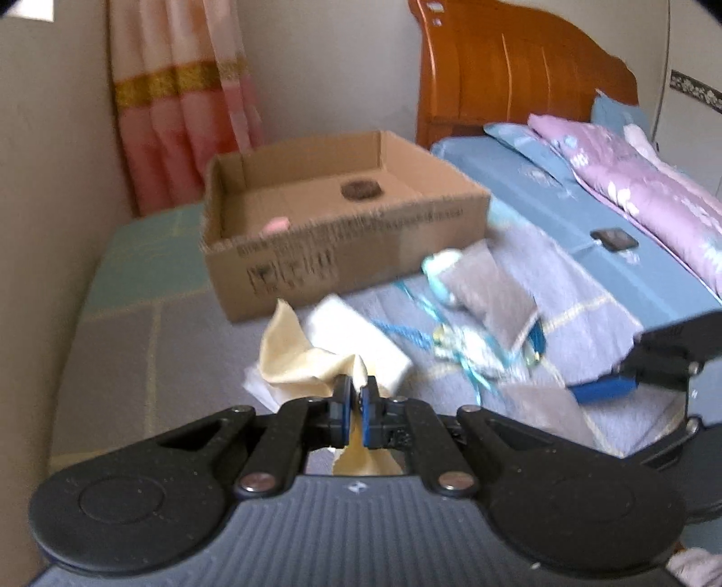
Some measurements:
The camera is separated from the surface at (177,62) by 47 cm.
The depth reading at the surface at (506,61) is 96 cm.
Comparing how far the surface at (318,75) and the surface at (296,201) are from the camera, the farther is the surface at (318,75).
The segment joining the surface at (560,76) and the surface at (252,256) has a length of 164 cm.
